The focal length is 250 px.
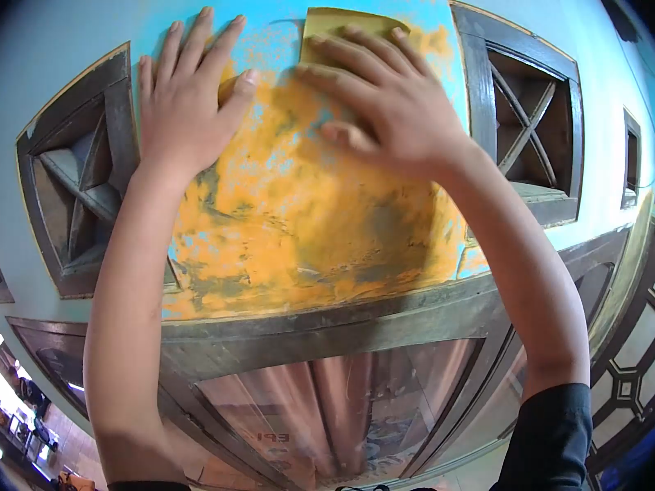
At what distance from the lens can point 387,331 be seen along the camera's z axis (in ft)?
1.145

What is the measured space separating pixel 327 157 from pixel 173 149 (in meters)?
0.139

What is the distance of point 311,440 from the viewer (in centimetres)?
89.4

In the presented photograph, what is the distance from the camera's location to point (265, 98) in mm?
195

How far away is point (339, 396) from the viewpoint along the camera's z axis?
73.0cm

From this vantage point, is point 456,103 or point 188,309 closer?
point 456,103

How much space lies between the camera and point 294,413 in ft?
2.453

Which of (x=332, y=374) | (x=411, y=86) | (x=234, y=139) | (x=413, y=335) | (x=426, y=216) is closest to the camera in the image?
(x=411, y=86)

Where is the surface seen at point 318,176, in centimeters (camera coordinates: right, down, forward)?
(-0.8, -6.6, 23.4)

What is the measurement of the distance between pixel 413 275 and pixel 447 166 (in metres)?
0.146

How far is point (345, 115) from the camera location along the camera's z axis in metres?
0.213

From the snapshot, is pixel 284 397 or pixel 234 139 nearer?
pixel 234 139

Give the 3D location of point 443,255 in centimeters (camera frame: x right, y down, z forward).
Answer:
(14.4, 1.1, 28.8)

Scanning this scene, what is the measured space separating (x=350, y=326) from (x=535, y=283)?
0.241m

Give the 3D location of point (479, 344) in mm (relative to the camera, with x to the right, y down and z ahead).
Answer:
(307, 196, 410)

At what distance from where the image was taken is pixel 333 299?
0.297m

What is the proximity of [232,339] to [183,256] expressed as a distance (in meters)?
0.140

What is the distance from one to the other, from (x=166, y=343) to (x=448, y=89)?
0.504m

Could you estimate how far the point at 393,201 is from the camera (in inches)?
9.94

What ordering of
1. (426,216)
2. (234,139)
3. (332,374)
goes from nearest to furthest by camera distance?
1. (234,139)
2. (426,216)
3. (332,374)

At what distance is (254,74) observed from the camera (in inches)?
7.01

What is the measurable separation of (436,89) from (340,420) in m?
1.044
